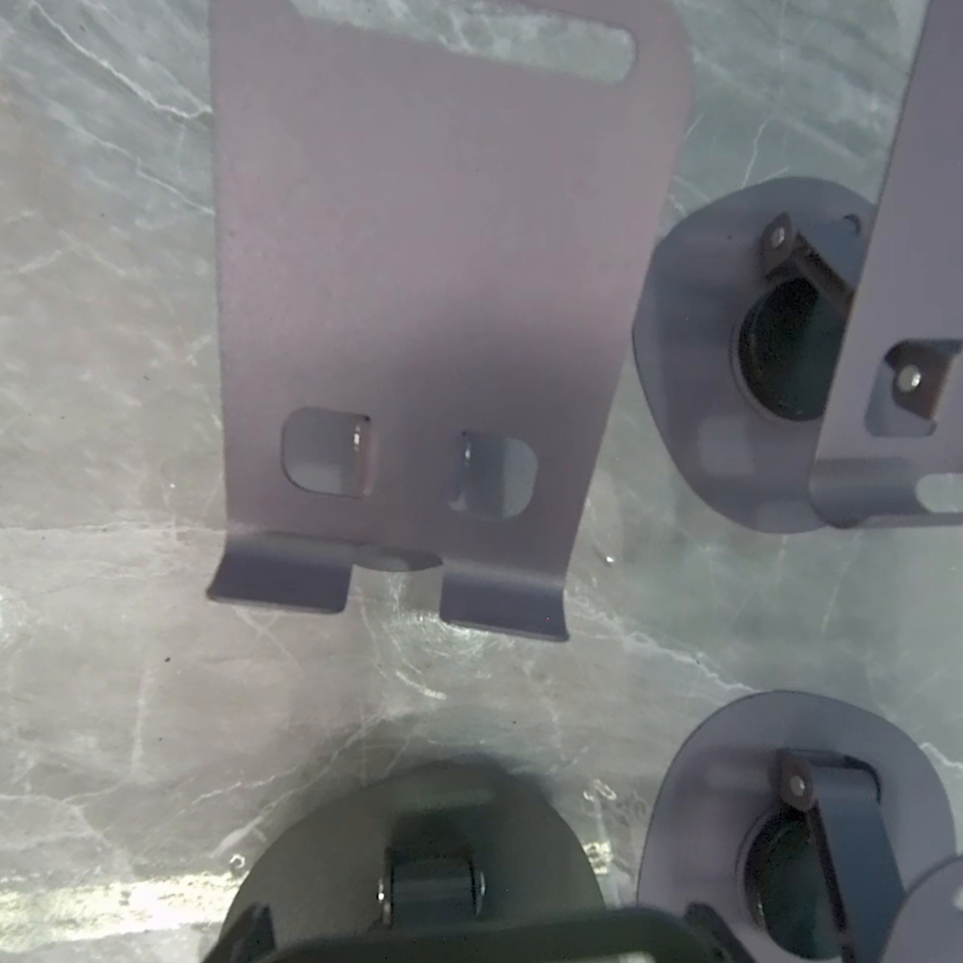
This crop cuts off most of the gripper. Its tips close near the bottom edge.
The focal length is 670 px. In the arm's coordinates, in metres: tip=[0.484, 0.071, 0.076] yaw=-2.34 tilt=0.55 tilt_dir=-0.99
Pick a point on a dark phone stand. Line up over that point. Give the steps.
Dark phone stand: at (424, 837)
Spot straight below the gripper: (448, 818)
Offset right in the image ≈ -0.006 m
Offset up in the image ≈ -0.003 m
Image right, in the arm's axes = (cos(yaw), sin(yaw)) = (cos(-2.34), sin(-2.34)) = (-0.696, -0.718)
Image up, in the arm's axes = (-sin(yaw), cos(yaw)) = (0.718, -0.696)
Move = offset right × image right + offset up × image up = -0.006 × (-0.696, -0.718) + (-0.003) × (0.718, -0.696) = (0.002, 0.006) m
Goal = tip + move = (0.484, 0.071) + (0.002, 0.006) = (0.486, 0.077) m
Distance to move = √(0.002² + 0.006²) = 0.006 m
Lined up to begin with (within 0.02 m)? 0.006 < 0.02, so yes
